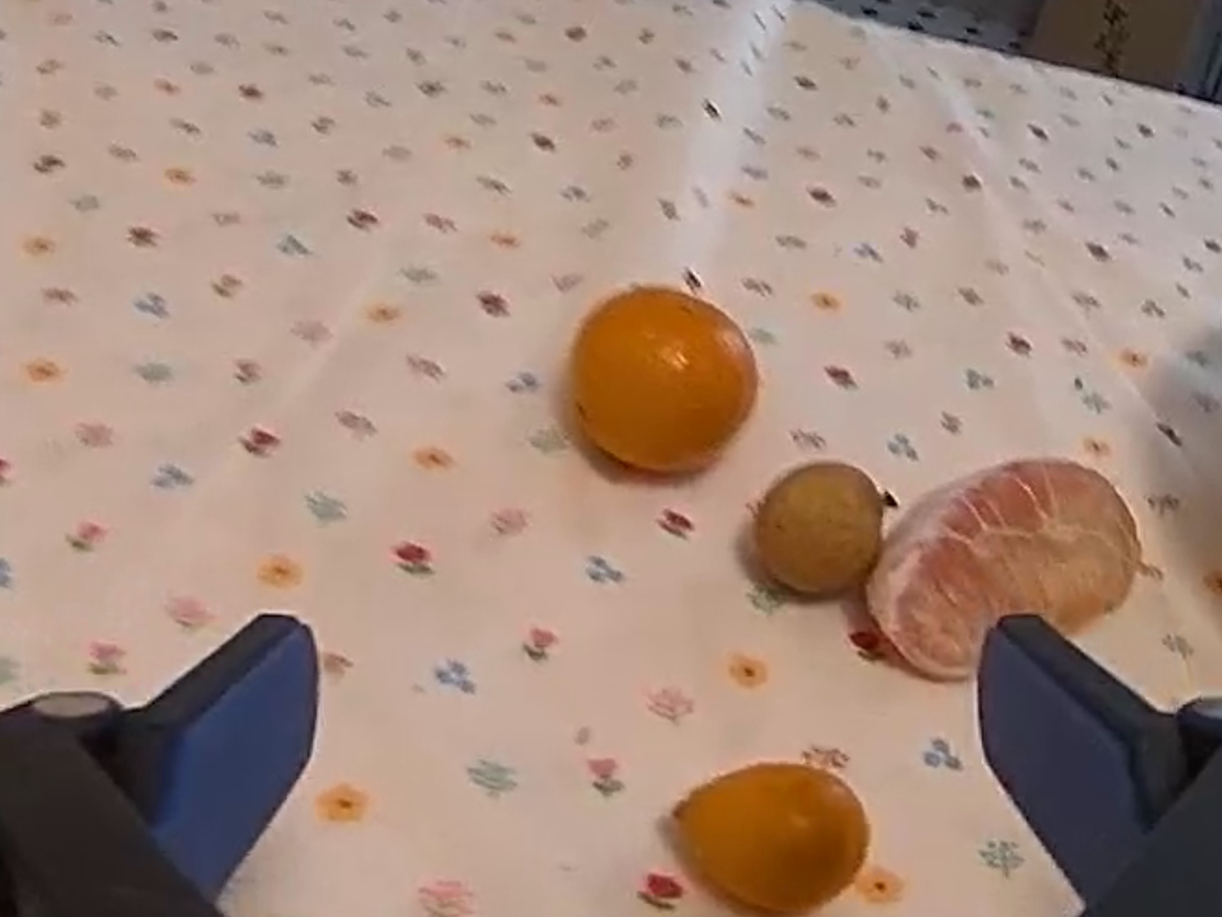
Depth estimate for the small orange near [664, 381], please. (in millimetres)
274 mm
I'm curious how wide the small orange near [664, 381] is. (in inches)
1.5 in
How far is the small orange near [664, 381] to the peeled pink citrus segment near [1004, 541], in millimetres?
74 mm
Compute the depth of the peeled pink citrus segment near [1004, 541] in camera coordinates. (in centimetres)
26.3 cm
